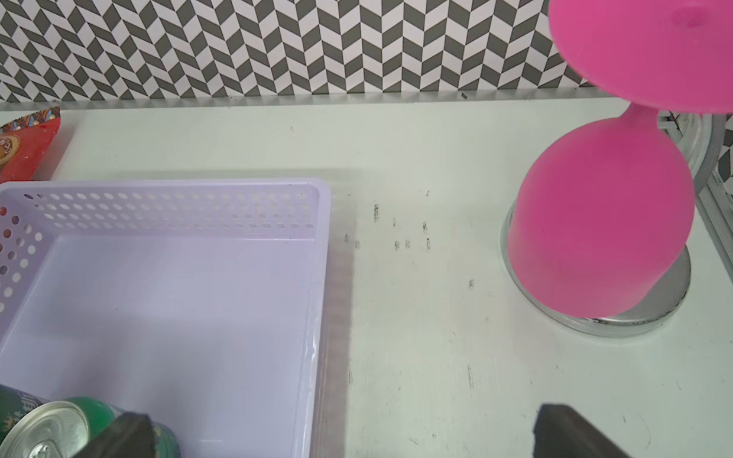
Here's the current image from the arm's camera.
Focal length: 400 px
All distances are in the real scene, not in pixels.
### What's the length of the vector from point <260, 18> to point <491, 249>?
About 34.7 cm.

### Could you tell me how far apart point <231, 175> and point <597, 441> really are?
About 42.7 cm.

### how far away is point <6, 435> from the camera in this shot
About 21.0 cm.

